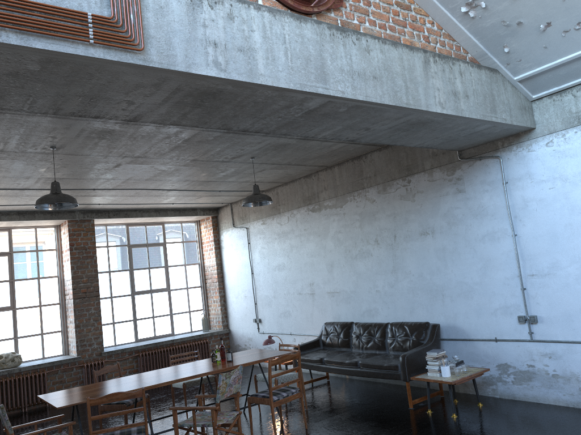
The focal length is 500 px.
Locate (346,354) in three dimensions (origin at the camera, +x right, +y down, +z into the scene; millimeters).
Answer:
(909, 2215, 8099)

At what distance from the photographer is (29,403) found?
379 inches

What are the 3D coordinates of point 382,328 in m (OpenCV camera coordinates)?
(1.47, 1.77, 8.01)

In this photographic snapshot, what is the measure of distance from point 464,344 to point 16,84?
21.0ft

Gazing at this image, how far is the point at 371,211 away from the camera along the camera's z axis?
28.2 feet

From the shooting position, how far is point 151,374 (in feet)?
21.7

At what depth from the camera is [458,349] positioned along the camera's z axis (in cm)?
728

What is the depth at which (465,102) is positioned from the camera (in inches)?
214

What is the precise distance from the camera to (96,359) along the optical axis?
1064 centimetres

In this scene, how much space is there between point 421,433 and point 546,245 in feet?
9.01

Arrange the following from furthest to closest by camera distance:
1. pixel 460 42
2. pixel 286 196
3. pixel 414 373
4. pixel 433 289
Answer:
pixel 286 196
pixel 433 289
pixel 414 373
pixel 460 42

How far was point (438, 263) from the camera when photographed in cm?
752

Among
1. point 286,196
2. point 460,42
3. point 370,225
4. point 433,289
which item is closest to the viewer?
point 460,42

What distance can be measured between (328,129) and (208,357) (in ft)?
27.3

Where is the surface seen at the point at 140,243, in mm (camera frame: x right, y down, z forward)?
(-3689, 651, 12416)

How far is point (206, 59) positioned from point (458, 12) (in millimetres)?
3194

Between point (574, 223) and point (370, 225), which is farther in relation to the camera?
point (370, 225)

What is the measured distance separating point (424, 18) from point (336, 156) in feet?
11.4

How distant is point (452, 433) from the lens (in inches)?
222

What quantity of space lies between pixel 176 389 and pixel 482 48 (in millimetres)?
8157

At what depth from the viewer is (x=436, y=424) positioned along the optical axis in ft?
19.7

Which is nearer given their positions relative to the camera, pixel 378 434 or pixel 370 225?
pixel 378 434

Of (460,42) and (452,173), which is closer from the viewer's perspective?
(460,42)
